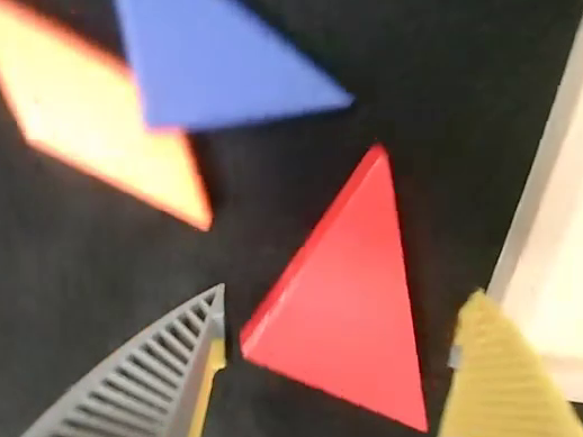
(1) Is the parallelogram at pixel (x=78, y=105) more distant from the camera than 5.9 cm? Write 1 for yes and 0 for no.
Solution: 1
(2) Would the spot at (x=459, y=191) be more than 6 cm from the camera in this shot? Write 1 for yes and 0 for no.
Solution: 1
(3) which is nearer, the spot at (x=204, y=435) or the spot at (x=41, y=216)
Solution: The spot at (x=41, y=216)
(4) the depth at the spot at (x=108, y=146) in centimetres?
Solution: 11.9 cm
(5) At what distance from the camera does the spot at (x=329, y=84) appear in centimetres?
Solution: 11.5 cm
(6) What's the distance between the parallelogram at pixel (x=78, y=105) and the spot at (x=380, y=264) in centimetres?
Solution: 8.3 cm
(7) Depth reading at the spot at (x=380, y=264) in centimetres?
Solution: 13.3 cm
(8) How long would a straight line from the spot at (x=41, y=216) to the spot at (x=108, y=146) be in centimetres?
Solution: 3.5 cm
